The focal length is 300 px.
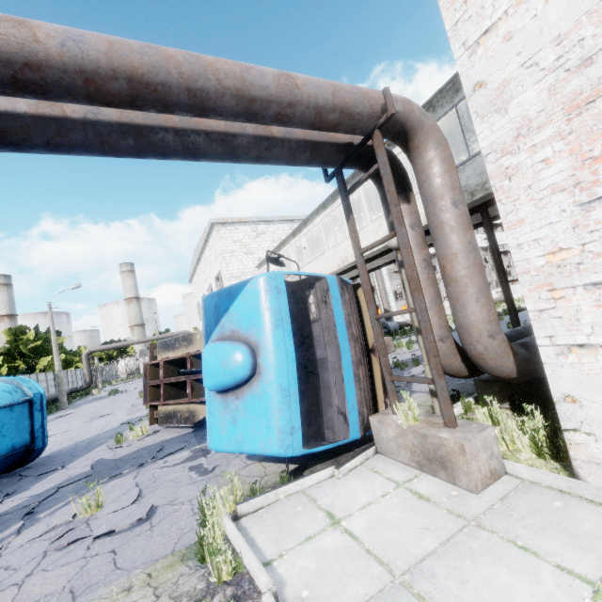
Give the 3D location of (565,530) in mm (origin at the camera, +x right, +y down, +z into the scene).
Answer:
(2368, 2056, 2691)

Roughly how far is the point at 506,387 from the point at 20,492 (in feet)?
35.1

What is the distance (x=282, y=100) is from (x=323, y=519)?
4.97m

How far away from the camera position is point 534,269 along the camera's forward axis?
10.7 feet

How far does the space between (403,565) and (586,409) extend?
7.79 ft

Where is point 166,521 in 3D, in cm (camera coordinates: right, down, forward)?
(-192, 316, 431)

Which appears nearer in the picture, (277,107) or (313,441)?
(277,107)

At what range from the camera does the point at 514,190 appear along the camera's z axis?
10.9 ft

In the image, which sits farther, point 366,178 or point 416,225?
point 416,225

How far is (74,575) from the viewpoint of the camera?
11.8 ft

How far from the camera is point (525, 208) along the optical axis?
3.24 m

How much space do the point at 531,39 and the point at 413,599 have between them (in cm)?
516

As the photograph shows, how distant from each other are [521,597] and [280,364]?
3251mm

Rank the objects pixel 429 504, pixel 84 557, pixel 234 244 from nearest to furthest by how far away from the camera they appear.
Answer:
pixel 429 504, pixel 84 557, pixel 234 244

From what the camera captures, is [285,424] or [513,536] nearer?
[513,536]

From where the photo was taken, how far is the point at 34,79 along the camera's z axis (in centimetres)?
256

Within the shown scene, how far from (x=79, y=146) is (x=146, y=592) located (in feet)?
15.8

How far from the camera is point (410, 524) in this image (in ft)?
10.5

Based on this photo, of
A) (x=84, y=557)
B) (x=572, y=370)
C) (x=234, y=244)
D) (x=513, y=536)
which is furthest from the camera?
(x=234, y=244)

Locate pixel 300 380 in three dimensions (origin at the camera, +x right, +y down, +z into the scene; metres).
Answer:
(-0.01, 1.64, 6.20)

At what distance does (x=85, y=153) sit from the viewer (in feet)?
11.6

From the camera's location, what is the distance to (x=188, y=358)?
903cm

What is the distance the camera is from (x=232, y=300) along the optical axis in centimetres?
511
